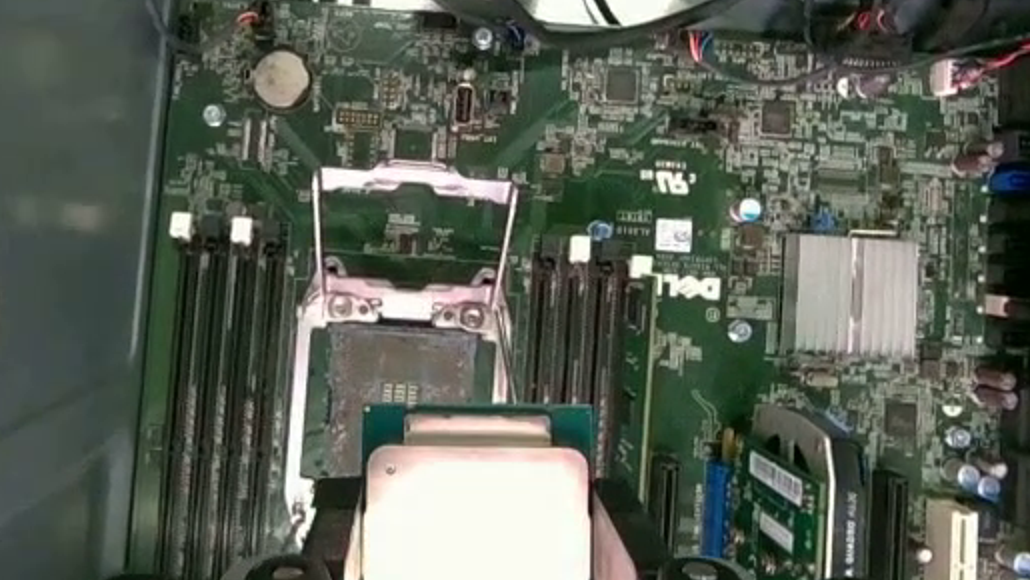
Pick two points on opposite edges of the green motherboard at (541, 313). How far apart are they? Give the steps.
Physical size ≈ 30.0 cm
Endpoints: (152, 287), (980, 343)
Apparent size = √((980 - 152)² + (343 - 287)²) = 830 px
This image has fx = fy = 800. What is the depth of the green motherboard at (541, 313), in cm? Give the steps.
Distance = focal length × physical size / apparent size = 800 × 30.0 / 830 = 28.9 cm
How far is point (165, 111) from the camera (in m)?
0.283
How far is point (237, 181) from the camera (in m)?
0.284
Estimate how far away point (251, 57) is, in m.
0.287
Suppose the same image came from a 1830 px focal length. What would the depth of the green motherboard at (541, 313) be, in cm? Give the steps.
Distance = focal length × physical size / apparent size = 1830 × 30.0 / 830 = 66.1 cm
